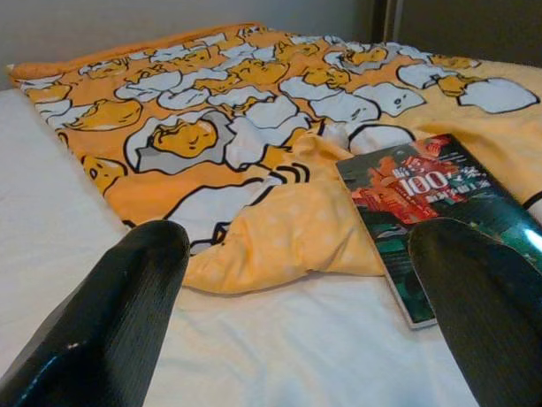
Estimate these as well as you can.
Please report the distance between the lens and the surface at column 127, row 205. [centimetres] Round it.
I'd say 42 centimetres.
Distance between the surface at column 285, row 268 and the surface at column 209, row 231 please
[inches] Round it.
Best guess: 4 inches.
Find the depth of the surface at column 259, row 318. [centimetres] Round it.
About 30 centimetres from the camera.
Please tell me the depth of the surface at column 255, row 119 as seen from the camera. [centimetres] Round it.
60 centimetres, roughly.
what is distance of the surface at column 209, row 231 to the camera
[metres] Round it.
Estimated at 0.37 metres.
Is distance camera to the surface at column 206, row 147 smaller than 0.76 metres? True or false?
True.
